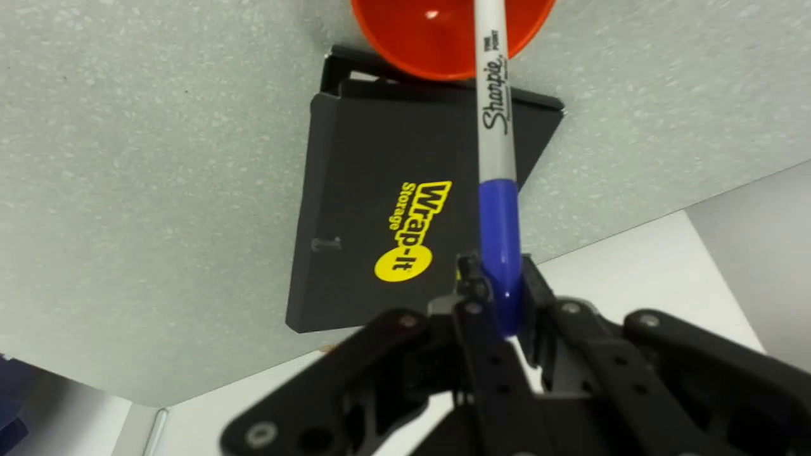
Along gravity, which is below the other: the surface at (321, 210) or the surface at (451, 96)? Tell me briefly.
It's the surface at (451, 96).
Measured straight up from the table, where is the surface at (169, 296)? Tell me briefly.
Its height is 0.0 cm.
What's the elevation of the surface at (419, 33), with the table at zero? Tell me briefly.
It's 5.0 cm up.
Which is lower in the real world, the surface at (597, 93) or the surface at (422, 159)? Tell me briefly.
The surface at (597, 93) is lower.
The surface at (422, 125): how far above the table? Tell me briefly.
Its height is 4.3 cm.
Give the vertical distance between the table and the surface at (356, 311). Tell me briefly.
It's 5.8 cm up.
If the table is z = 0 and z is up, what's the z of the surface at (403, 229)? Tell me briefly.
Its height is 4.8 cm.
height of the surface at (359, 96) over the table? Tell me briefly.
It's 5.4 cm up.
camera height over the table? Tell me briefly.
It's 29.1 cm up.
